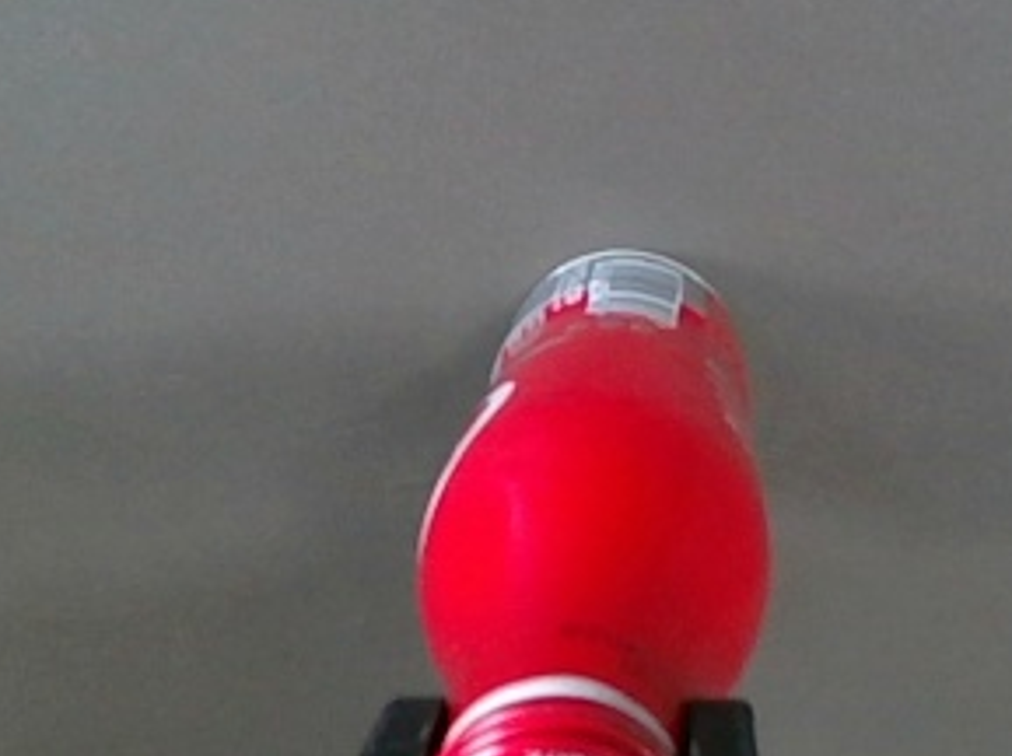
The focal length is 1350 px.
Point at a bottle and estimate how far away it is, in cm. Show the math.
Pixel: (597, 540)
Edges: (427, 642), (752, 648)
Size in the image = √((752 - 427)² + (648 - 642)²) = 325 px
Physical size ≈ 4.1 cm
Depth = focal length · physical size / size in the image = 1350 · 4.1 / 325 = 17.0 cm
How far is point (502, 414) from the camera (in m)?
0.186
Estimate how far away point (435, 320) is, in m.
0.300
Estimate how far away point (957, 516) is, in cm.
30.8
